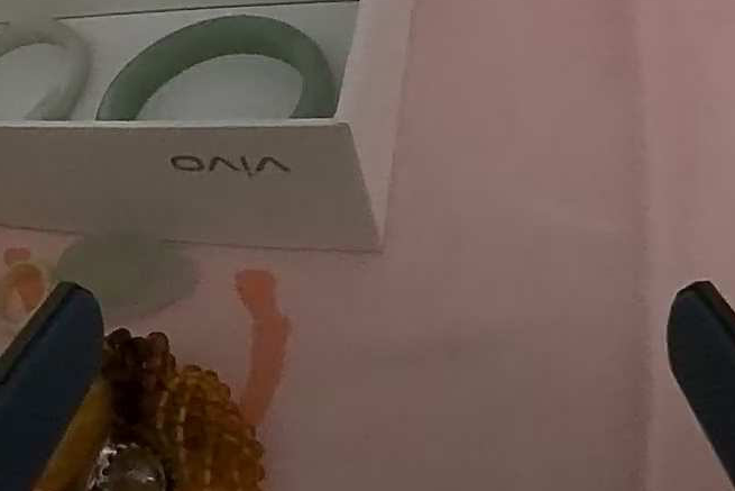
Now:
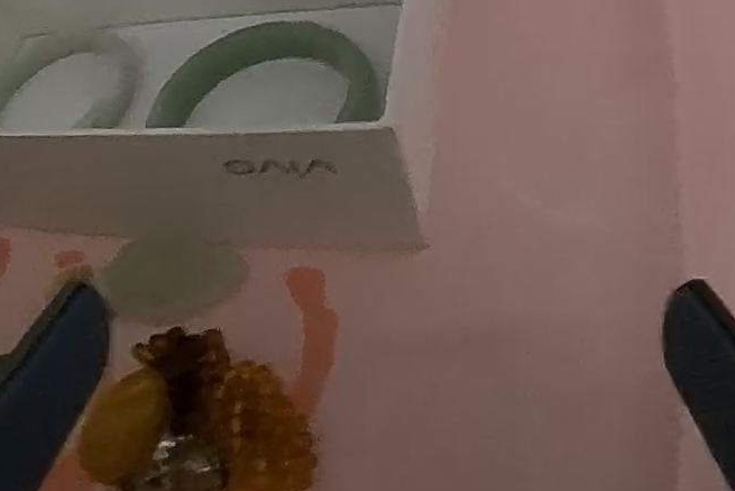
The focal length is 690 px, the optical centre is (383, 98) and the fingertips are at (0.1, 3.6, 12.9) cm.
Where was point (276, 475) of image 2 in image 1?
[224, 487]
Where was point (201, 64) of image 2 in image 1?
[154, 57]
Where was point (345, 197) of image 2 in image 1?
[297, 196]
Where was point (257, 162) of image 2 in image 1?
[206, 158]
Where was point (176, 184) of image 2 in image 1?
[125, 181]
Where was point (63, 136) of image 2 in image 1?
[13, 128]
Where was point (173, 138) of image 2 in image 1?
[123, 132]
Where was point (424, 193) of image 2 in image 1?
[381, 195]
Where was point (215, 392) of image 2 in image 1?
[159, 399]
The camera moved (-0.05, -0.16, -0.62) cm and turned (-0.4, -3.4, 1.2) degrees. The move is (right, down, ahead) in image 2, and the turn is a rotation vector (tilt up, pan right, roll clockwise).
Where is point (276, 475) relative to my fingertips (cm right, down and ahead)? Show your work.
Same point in image 1: (224, 487)
Lens distortion: too large to triangulate
Depth by eye ≈ 12.6 cm
Right of the camera ≈ -2.2 cm
Down from the camera ≈ 7.8 cm
Offset = (right, down, depth) − fingertips = (-2.2, 7.8, 12.6) − (0.1, 3.6, 12.9) = (-2.3, 4.2, -0.3) cm
Between the fingers? no
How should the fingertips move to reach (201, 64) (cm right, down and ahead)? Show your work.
Same point in image 1: (154, 57)
Lens distortion: small
Without the rotation = (154, 57) rotated by (0.4, 3.4, -1.2) degrees = (198, 57)
Shift in y = 57 − 64 = -7 px, too small to triangulate
Depth by eye ≈ 21.7 cm
Right of the camera ≈ -5.9 cm
Down from the camera ≈ -1.1 cm
Offset = (right, down, depth) − fingertips = (-5.9, -1.1, 21.7) − (0.1, 3.6, 12.9) = (-6.0, -4.7, 8.8) cm
Between the fingers? no
